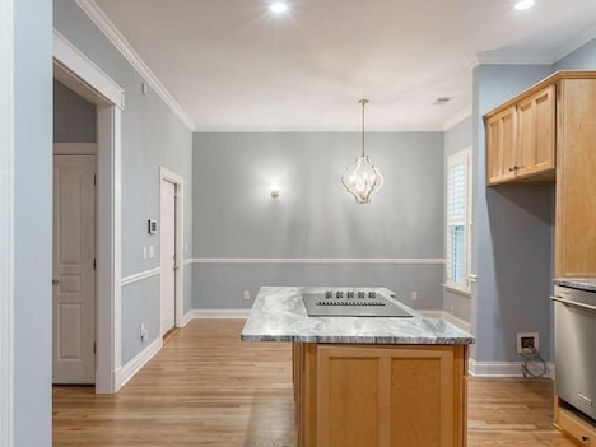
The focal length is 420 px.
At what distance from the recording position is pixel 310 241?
20.9 ft

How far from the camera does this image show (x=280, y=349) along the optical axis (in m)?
4.78

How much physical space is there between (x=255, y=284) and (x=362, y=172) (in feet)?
8.04

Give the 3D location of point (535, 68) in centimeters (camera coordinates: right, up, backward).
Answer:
(219, 143, -378)

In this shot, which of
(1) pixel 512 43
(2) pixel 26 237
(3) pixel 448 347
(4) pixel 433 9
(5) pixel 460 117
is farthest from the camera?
(5) pixel 460 117

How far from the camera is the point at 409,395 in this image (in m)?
1.76

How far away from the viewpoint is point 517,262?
372 centimetres

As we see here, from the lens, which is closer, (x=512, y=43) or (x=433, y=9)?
(x=433, y=9)

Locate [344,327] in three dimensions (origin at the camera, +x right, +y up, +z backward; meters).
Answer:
(0.21, -0.48, -1.89)

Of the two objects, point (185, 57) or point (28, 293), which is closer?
point (28, 293)

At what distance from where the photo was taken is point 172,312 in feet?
18.6

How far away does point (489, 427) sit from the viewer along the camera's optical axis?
2.79 meters

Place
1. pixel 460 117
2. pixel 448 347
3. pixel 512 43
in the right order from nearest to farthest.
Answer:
pixel 448 347 → pixel 512 43 → pixel 460 117

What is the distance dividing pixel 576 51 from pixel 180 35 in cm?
331

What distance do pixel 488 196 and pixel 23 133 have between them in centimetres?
359

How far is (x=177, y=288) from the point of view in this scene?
584cm

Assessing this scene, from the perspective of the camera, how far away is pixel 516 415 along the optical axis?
295 cm

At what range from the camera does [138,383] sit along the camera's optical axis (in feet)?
12.3

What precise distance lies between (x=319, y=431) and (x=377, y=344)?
0.45 m

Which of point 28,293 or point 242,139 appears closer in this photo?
point 28,293

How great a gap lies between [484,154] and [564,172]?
1.11 m

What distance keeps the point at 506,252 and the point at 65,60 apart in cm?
372

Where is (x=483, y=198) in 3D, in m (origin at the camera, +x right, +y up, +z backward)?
(1.72, 0.23, -3.79)
